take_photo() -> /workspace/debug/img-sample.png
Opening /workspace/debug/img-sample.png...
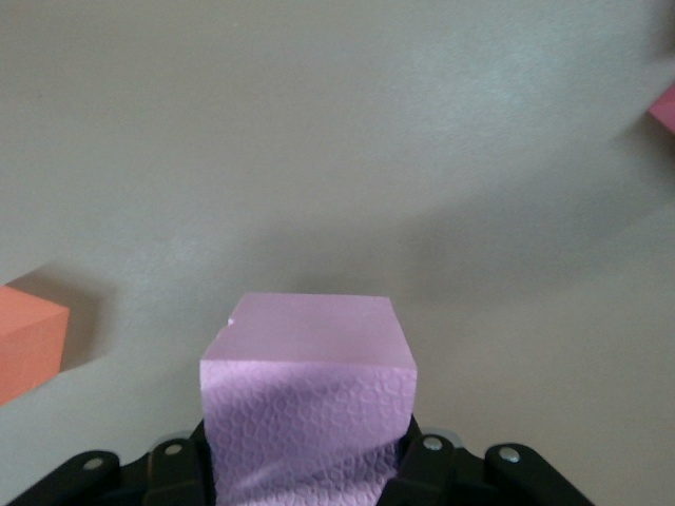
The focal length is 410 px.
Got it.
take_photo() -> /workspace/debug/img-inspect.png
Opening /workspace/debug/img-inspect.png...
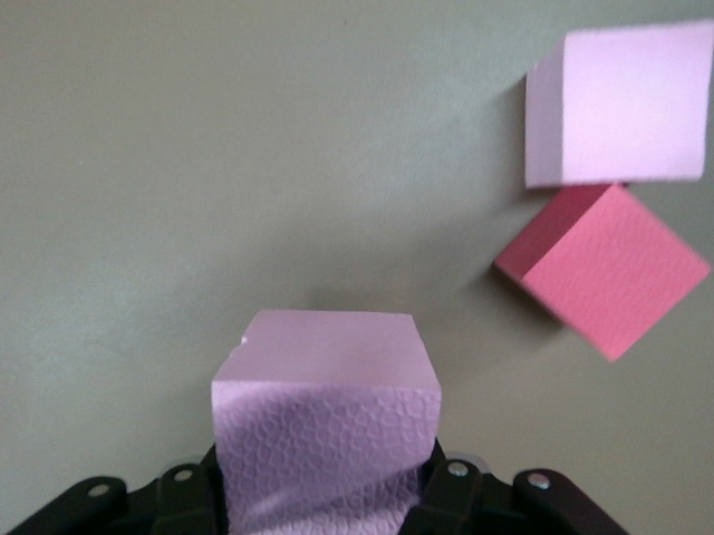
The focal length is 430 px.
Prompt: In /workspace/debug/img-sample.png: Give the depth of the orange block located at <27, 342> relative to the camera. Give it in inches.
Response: The distance between the lens and the orange block located at <27, 342> is 11.5 inches.

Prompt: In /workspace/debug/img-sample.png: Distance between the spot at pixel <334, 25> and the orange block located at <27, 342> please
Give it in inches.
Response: The Euclidean distance from the spot at pixel <334, 25> to the orange block located at <27, 342> measures 12.1 inches.

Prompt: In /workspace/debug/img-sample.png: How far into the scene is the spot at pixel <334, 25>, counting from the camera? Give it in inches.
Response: Along the camera's viewing axis, the spot at pixel <334, 25> is 10.3 inches out.

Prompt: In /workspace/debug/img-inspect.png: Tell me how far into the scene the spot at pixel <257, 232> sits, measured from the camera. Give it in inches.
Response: From the look of it, the spot at pixel <257, 232> is 10.6 inches from the camera.

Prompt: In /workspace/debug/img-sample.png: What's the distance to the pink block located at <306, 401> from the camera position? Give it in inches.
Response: The z-distance from the camera to the pink block located at <306, 401> is 4.6 inches.

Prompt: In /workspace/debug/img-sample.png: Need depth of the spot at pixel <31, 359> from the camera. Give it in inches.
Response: The distance from the camera to the spot at pixel <31, 359> is 11.8 inches.

